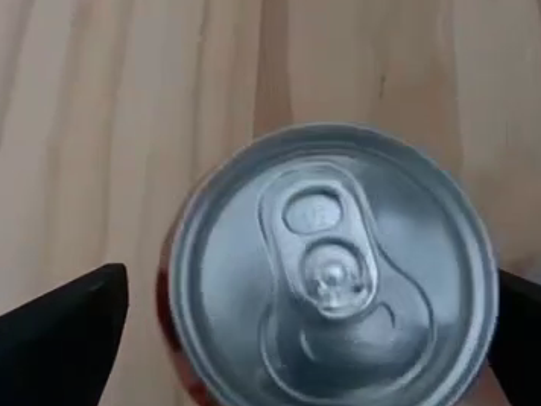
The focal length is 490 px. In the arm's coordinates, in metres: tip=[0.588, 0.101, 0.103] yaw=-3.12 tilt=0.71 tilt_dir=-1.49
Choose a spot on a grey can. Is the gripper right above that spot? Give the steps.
Grey can: at (325, 285)
Spot straight below the gripper: (306, 291)
Offset right in the picture ~ 0.003 m
Offset up in the picture ~ -0.004 m
Picture right, in the arm's axes = (cos(yaw), sin(yaw)) = (cos(-3.12), sin(-3.12)) = (-1.000, -0.022)
Picture up, in the arm's axes = (-sin(yaw), cos(yaw)) = (0.022, -1.000)
Move = offset right * picture right + offset up * picture up = 0.003 * (-1.000, -0.022) + (-0.004) * (0.022, -1.000) = (-0.003, 0.004) m
New position = tip + move = (0.588, 0.101) + (-0.003, 0.004) = (0.585, 0.105) m
Distance to move = sqrt((-0.003)**2 + 0.004**2) = 0.005 m
Lined up (within 0.02 m)? 0.005 < 0.02, so yes
